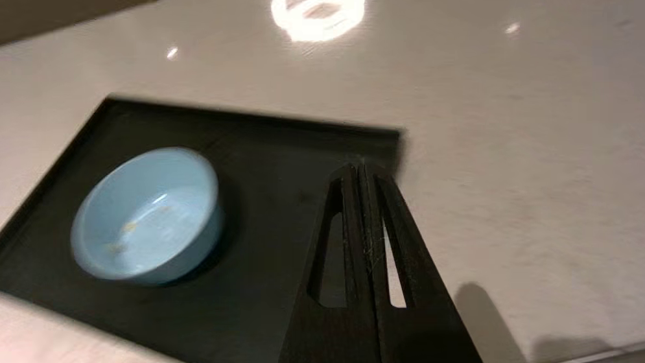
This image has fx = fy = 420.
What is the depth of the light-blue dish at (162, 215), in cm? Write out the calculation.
True span ≈ 12.9 cm
Endpoints: (72, 229), (219, 207)
Span in the image = √((219 - 72)² + (229 - 207)²) = 149 px
Depth = focal length × true span / span in the image = 420 × 12.9 / 149 = 36.4 cm
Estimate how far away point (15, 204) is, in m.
0.460
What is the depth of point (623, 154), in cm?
35.3
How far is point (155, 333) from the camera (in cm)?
34.1
